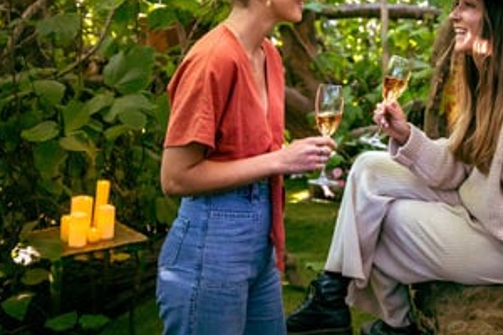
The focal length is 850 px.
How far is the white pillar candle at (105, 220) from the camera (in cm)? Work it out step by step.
Edges: (104, 204), (104, 240)
True span ≈ 15.8 cm
Span in pixels = 240 − 204 = 36 px
Distance from the camera = focal length × true span / span in pixels = 850 × 15.8 / 36 = 373.1 cm
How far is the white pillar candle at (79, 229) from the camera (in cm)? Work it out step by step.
Edges: (80, 211), (77, 248)
True span ≈ 15.4 cm
Span in pixels = √((80 − 77)² + (248 − 211)²) = 37 px
Distance from the camera = focal length × true span / span in pixels = 850 × 15.4 / 37 = 353.8 cm
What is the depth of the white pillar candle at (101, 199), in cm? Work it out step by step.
Edges: (97, 180), (95, 214)
True span ≈ 15.4 cm
Span in pixels = √((97 − 95)² + (214 − 180)²) = 34 px
Distance from the camera = focal length × true span / span in pixels = 850 × 15.4 / 34 = 385.0 cm
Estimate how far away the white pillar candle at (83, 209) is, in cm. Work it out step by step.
Edges: (90, 195), (90, 225)
True span ≈ 12.7 cm
Span in pixels = 225 − 195 = 30 px
Distance from the camera = focal length × true span / span in pixels = 850 × 12.7 / 30 = 359.8 cm
